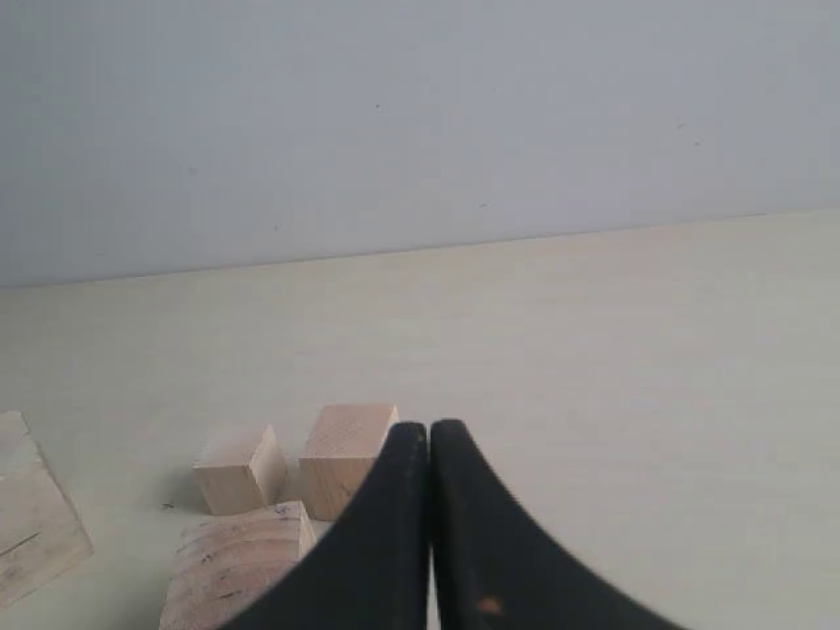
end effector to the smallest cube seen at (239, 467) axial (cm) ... 23
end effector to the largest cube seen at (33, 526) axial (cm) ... 20
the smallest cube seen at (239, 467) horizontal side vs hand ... left
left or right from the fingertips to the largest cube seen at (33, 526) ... left
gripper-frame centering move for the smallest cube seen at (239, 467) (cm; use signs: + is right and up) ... [-11, -16]
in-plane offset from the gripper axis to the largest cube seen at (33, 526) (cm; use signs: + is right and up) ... [-21, -18]
